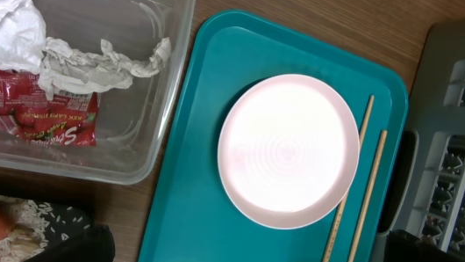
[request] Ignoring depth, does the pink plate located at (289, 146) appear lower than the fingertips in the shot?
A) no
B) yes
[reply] A
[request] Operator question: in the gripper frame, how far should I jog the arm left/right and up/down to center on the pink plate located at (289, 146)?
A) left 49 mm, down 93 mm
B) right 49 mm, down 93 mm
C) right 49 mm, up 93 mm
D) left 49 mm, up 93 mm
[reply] B
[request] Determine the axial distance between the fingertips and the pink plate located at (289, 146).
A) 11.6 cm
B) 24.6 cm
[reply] B
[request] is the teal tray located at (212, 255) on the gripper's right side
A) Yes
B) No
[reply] B
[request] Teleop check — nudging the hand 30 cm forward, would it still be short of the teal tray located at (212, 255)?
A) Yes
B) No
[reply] B
